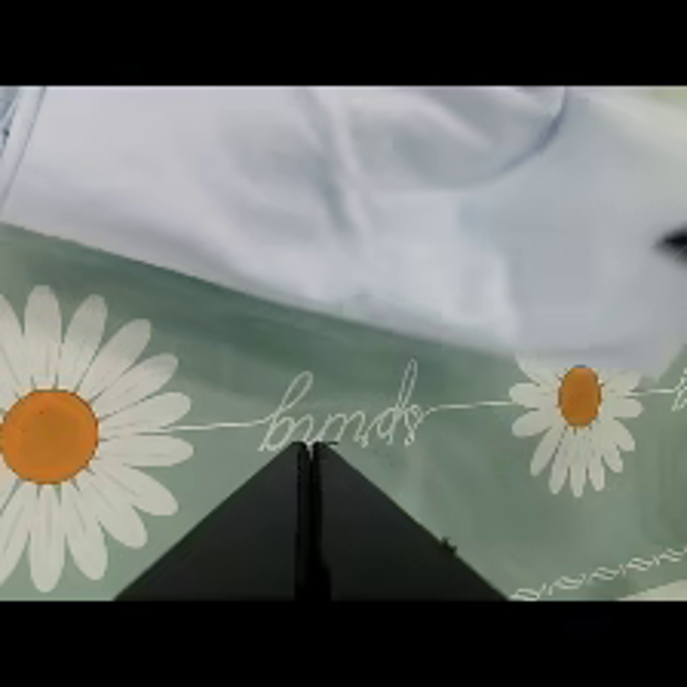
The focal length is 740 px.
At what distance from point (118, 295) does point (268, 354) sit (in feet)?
0.25

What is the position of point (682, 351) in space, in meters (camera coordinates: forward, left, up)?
(0.516, -0.254, 0.003)

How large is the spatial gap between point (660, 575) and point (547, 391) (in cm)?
17.0

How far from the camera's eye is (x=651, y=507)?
1.647 feet

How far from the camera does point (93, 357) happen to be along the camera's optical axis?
0.31m

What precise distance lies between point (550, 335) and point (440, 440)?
96 millimetres

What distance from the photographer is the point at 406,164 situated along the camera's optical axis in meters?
0.39

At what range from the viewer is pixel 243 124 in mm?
347

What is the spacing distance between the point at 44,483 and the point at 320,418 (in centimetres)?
13.3

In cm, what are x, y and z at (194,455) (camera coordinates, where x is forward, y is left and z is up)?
(33.3, 5.6, -4.5)

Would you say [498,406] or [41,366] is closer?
[41,366]

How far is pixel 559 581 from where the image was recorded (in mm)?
455

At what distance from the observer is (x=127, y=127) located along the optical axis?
0.32 meters

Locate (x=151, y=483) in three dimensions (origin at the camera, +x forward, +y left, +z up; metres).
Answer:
(0.322, 0.073, -0.056)

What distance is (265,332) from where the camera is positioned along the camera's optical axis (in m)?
0.35

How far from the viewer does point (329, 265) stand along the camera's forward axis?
1.217 feet

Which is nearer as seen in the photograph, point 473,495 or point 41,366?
point 41,366

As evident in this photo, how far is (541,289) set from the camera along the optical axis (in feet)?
1.40

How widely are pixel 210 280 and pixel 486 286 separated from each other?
0.17 meters

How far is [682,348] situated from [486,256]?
0.638 feet
